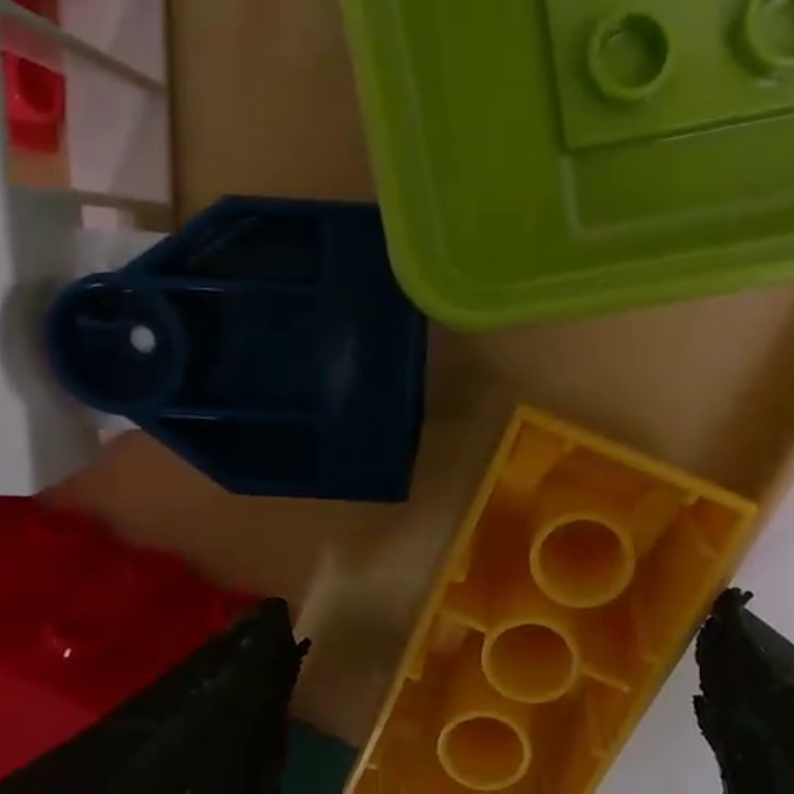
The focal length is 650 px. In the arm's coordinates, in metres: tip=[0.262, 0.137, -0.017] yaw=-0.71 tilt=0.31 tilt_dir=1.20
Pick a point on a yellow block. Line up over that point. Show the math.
Yellow block: pixel (533, 654)
Where the gripper would land: (492, 637)
Gap right in the picture ≈ 0.007 m
Gap up in the picture ≈ 0.001 m
Picture right, in the arm's axes = (cos(yaw), sin(yaw)) = (cos(-0.71), sin(-0.71)) = (0.758, -0.652)
Picture up, in the arm's axes = (-sin(yaw), cos(yaw)) = (0.652, 0.758)
Move = gap right × picture right + gap up × picture up = 0.007 × (0.758, -0.652) + 0.001 × (0.652, 0.758) = (0.006, -0.004) m
New position = tip + move = (0.262, 0.137) + (0.006, -0.004) = (0.268, 0.133) m
Distance to move = √(0.006² + (-0.004)²) = 0.007 m
Lined up to begin with (within 0.02 m)? 0.007 < 0.02, so yes
